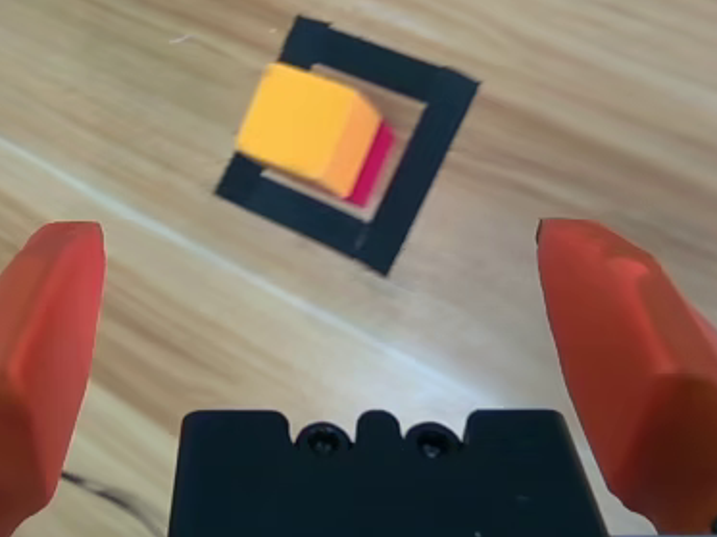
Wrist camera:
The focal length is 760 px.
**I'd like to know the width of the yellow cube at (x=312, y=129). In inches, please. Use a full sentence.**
For the yellow cube at (x=312, y=129), the width is 2.1 inches.

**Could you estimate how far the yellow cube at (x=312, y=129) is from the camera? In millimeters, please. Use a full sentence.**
The camera sees the yellow cube at (x=312, y=129) at a depth of 291 millimeters.

